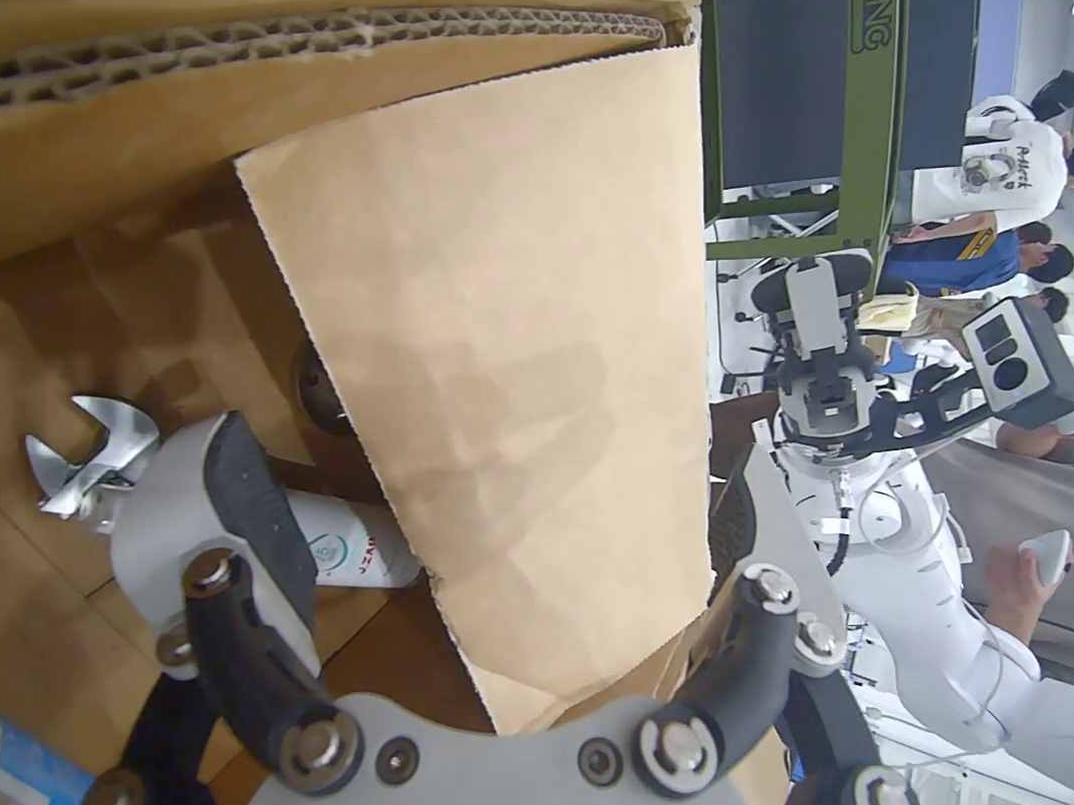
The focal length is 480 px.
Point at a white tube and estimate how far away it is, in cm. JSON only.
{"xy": [349, 559], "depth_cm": 21.0}
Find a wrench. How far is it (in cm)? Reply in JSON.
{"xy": [88, 470], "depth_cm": 15.3}
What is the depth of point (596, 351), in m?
0.151
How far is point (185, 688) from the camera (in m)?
0.076
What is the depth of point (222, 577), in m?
0.073
